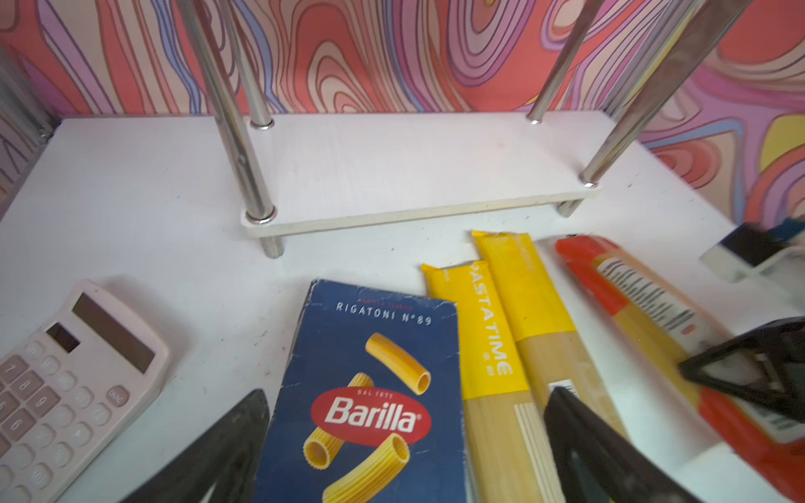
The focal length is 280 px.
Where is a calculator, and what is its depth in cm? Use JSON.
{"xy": [82, 376], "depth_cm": 23.1}
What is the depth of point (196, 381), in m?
0.263
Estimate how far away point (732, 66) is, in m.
0.561
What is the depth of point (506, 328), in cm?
31.8
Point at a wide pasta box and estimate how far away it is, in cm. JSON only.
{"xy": [364, 439], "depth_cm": 19.8}
